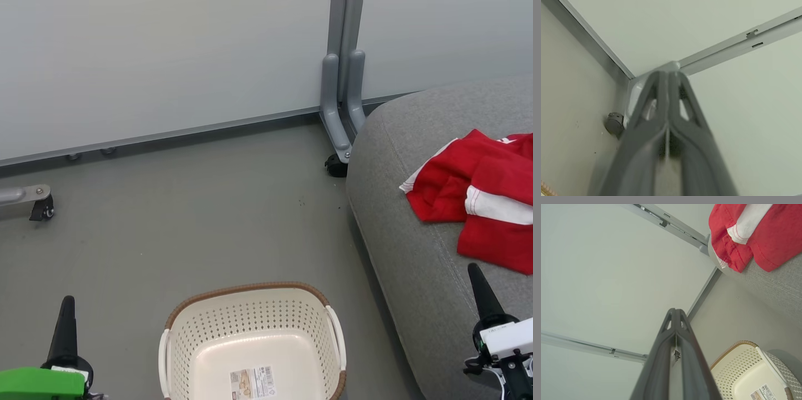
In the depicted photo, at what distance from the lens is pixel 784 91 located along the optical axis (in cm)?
106.9

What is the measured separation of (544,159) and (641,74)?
1.408 feet

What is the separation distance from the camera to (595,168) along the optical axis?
83.0 cm

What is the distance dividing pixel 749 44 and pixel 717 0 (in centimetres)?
18.3

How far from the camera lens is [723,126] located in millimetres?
1197

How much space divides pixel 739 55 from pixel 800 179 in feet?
2.549

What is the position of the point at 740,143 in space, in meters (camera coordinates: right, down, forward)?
(0.275, 0.175, 1.270)

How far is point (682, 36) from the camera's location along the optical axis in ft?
3.014

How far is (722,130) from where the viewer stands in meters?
1.213

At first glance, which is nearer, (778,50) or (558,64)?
(558,64)

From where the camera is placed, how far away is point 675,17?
0.871 metres

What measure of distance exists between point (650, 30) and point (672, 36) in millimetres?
68

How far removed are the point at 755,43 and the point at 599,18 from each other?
0.467 m

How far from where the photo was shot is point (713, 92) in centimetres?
107.8

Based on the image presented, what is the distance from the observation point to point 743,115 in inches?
45.50

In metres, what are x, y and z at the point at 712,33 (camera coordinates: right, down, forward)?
(0.122, -0.192, 0.909)

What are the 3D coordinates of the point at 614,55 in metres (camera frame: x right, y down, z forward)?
(-0.179, -0.134, 0.970)

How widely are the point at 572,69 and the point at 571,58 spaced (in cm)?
3.3

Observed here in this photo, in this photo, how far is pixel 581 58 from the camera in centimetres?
93.7

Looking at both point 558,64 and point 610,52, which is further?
point 610,52
